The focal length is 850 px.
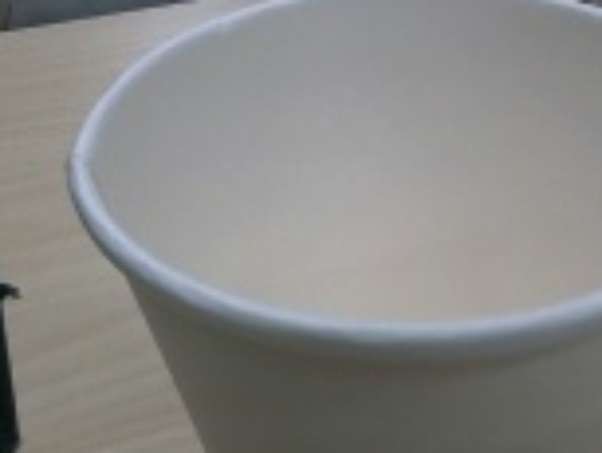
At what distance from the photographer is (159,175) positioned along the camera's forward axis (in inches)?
5.11

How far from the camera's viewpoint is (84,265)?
0.25 metres

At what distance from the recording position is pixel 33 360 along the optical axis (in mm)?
220

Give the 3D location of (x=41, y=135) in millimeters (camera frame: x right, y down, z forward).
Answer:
(-93, -33, 314)

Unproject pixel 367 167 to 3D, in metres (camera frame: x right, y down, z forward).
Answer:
(0.012, -0.011, 0.154)

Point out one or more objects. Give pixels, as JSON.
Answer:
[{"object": "single white paper cup", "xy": [411, 317]}]

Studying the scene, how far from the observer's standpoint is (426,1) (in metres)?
0.14

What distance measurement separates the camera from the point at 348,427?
3.72 inches

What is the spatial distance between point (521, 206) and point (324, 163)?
3.6 cm

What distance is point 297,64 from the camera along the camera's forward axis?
144mm

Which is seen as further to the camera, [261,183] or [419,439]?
[261,183]

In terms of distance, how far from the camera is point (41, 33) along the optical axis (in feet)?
1.29

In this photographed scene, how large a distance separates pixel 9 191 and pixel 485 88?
0.19 m

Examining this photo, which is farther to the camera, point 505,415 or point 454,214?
point 454,214

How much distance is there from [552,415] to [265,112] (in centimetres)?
7.3

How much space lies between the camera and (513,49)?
0.458 ft

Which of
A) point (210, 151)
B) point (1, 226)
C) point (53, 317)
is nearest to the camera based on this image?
point (210, 151)
